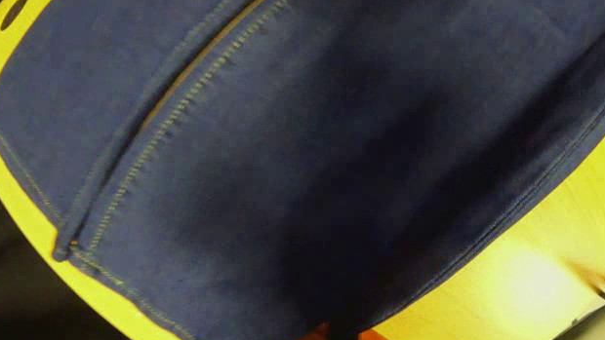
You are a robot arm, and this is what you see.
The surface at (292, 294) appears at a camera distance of 15.4 centimeters.
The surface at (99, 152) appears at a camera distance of 15.4 centimeters.
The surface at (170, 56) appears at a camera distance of 14.0 centimeters.
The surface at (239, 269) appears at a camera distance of 15.8 centimeters.
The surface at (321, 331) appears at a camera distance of 12.0 centimeters.
